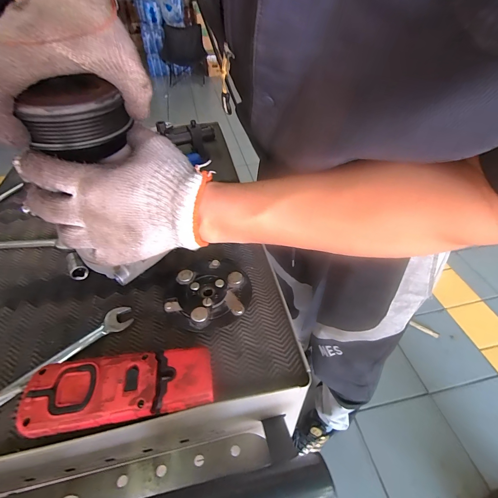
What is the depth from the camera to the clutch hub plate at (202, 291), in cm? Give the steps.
Edge pixels: (164, 295), (252, 295)
True size across the view ≈ 10.6 cm
Size in pixels = 252 - 164 = 88 px
Focal length ≈ 280 px
Depth = focal length · true size / size in pixels = 280 · 10.6 / 88 = 33.7 cm
